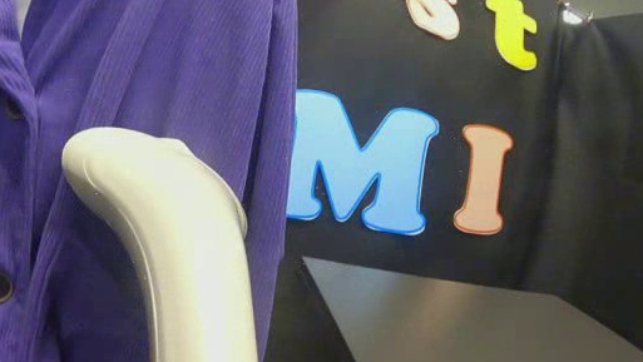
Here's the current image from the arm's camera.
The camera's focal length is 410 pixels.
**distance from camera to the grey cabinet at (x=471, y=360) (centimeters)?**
About 33.4 cm

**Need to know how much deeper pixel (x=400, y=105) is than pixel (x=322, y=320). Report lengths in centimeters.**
About 53.9 cm

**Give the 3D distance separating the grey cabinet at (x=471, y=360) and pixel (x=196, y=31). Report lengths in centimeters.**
About 37.8 cm

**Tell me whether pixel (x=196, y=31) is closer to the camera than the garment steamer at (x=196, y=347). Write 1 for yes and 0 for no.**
0

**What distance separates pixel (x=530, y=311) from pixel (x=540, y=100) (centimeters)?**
About 79.5 cm

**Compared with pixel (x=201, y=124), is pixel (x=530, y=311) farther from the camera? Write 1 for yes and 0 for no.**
1

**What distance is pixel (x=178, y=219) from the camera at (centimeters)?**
About 12.2 cm

